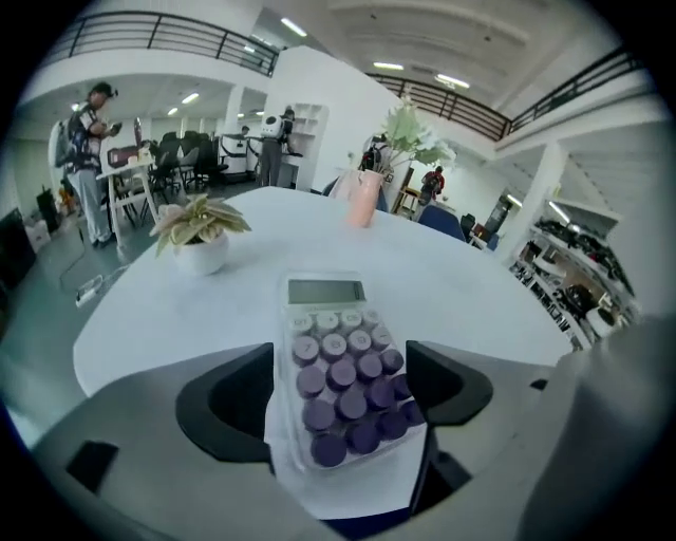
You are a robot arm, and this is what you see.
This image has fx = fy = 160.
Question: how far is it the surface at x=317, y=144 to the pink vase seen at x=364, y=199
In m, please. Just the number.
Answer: 3.49

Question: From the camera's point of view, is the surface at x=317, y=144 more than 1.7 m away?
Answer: yes

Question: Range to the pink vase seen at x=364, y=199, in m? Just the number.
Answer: 0.34

